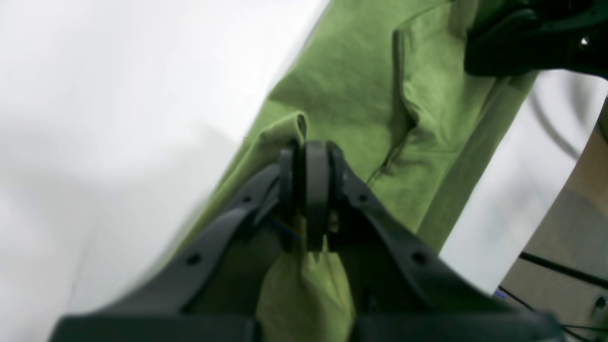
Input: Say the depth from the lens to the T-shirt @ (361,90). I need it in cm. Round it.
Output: Looks like 17 centimetres.
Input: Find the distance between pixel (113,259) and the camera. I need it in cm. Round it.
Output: 16 centimetres or so.
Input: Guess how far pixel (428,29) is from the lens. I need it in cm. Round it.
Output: Close to 18 centimetres.
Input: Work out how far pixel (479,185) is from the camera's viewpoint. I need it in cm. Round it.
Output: 20 centimetres.
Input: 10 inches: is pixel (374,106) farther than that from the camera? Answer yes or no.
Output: no
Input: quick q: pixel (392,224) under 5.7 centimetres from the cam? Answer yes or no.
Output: no
